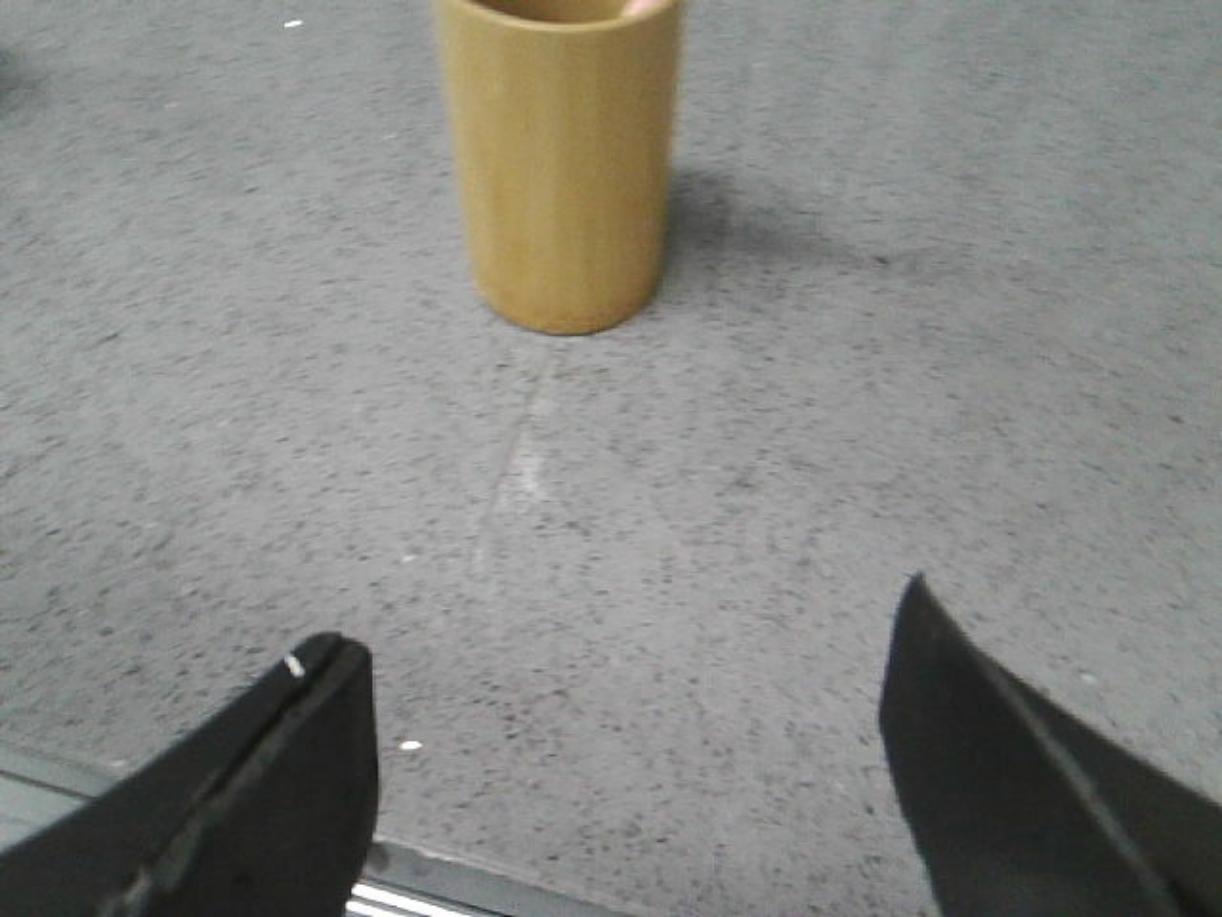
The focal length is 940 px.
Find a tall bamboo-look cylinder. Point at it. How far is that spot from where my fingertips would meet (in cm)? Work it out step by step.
Where the fingertips would meet: at (629, 694), depth ≈ 11.7 cm
Tall bamboo-look cylinder: at (558, 85), depth ≈ 28.3 cm
Ahead = object depth - fingertip depth = 28.3 - 11.7 = 16.6 cm
Right of the fingertips ≈ -1.7 cm
Down from the fingertips ≈ -13.7 cm
Total distance = √(ahead² + right² + down²) = √(16.6² + (-1.7)² + (-13.7)²) = 21.6 cm
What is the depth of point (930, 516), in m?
0.331
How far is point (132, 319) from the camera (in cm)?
37.4
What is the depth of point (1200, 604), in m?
0.314
